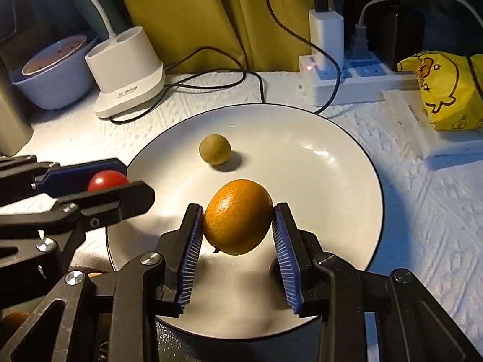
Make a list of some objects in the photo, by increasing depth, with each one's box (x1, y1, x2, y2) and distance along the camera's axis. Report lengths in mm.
- white plate: [107, 104, 383, 339]; 164 mm
- small yellow-green fruit: [199, 134, 231, 165]; 193 mm
- white USB charger: [309, 9, 344, 80]; 218 mm
- white power strip: [299, 54, 418, 106]; 229 mm
- blue bowl: [10, 32, 97, 110]; 277 mm
- white lamp base: [94, 64, 166, 119]; 290 mm

